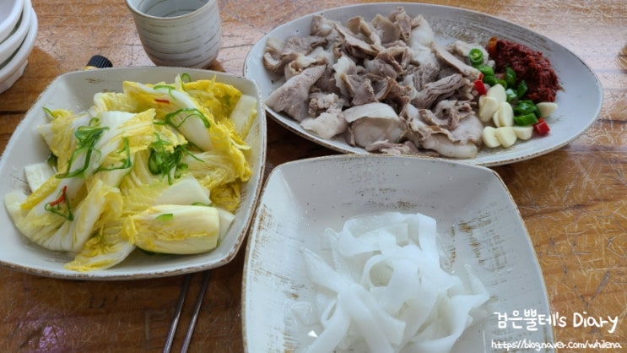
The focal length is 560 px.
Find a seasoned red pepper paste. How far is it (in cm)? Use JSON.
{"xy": [526, 67], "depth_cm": 49.9}
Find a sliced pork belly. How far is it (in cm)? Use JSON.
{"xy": [295, 93], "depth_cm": 46.0}
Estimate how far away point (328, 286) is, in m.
0.352
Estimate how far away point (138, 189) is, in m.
0.363
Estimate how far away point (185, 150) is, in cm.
38.6
